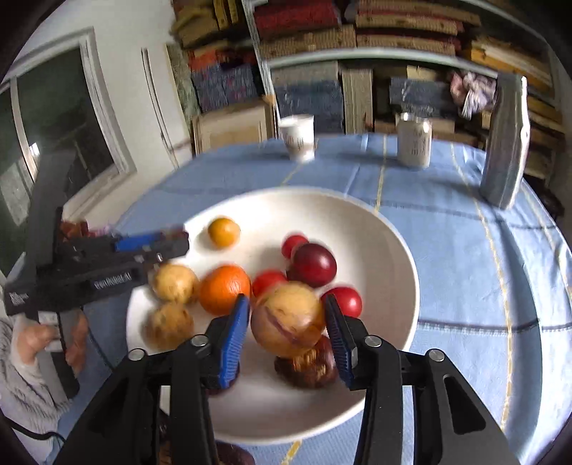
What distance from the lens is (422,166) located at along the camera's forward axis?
324 millimetres

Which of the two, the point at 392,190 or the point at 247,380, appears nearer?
the point at 247,380

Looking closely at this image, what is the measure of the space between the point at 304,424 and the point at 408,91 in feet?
4.265

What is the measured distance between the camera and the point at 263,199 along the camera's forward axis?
264mm

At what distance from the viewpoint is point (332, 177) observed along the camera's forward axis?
351 millimetres

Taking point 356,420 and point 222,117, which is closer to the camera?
point 356,420

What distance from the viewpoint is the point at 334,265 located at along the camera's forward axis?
6.62 inches

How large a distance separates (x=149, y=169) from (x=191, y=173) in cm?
96.9

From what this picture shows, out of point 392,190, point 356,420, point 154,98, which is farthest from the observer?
point 154,98

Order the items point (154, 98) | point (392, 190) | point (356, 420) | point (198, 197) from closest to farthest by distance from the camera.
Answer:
point (356, 420), point (392, 190), point (198, 197), point (154, 98)

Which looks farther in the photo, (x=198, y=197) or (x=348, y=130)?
(x=348, y=130)

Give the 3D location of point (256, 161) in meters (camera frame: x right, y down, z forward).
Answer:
(-0.071, -0.186, 0.472)

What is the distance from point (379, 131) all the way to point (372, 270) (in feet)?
3.849

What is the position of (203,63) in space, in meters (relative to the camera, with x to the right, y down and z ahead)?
(-0.602, -1.289, 1.089)

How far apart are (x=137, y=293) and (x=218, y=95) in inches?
61.75

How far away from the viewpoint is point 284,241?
0.671ft

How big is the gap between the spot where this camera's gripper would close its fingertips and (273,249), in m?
0.110

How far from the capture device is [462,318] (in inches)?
5.32

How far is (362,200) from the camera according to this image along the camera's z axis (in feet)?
0.933

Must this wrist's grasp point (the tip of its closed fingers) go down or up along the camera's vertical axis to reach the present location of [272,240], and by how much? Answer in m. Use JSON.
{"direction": "up", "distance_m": 0.040}

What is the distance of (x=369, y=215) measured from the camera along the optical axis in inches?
8.00

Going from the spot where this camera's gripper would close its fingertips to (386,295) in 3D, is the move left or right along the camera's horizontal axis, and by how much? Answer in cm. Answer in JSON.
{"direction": "right", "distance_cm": 7.5}

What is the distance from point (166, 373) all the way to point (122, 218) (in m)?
0.494

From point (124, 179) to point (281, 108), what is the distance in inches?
41.62

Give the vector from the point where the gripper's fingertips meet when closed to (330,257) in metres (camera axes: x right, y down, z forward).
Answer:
(0.032, -0.026, 0.038)

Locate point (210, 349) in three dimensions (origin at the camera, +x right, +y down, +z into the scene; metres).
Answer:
(-0.029, 0.040, 0.073)

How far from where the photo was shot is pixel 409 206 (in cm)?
25.7
